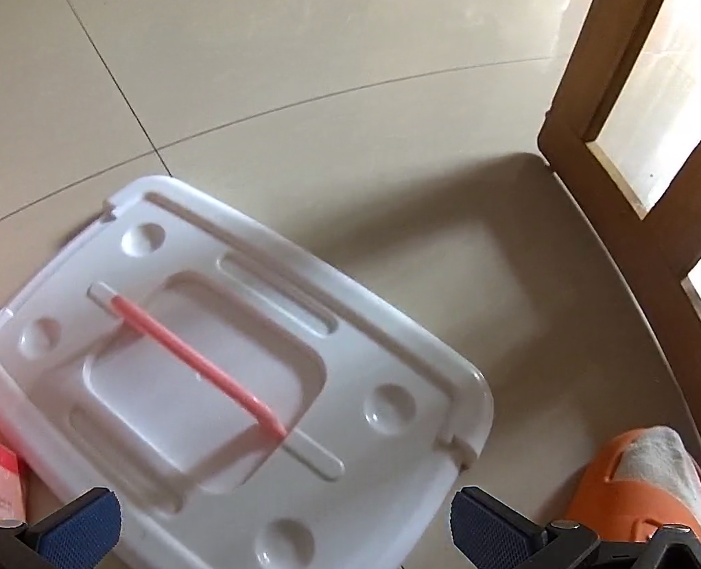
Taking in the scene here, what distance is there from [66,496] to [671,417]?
14.87 inches

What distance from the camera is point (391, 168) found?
392 mm

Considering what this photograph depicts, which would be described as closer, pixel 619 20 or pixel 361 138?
pixel 619 20

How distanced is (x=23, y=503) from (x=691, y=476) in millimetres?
366

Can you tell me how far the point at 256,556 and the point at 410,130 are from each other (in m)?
0.350

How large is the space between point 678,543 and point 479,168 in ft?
1.217

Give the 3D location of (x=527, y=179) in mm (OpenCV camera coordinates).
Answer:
(150, -92, 411)

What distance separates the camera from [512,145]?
43.7 cm

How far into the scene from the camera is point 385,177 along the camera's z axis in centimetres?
38.5

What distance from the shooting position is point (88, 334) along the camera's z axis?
26.0 cm

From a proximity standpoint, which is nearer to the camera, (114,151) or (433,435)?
(433,435)

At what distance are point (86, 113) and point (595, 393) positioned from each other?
1.530 feet

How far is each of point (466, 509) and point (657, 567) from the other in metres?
0.058

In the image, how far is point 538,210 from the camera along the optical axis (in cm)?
38.9

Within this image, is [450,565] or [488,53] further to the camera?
[488,53]

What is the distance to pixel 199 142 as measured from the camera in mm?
388

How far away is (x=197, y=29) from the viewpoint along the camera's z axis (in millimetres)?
506

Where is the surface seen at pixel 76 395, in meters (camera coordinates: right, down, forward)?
(-0.144, 0.055, 0.238)

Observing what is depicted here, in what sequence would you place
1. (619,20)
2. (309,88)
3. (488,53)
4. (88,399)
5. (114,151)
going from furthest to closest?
(488,53) → (309,88) → (114,151) → (619,20) → (88,399)

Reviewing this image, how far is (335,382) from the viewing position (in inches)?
10.31

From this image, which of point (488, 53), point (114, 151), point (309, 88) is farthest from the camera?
point (488, 53)

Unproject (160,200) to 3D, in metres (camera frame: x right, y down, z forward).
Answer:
(-0.124, -0.059, 0.322)

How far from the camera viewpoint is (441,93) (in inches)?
18.52
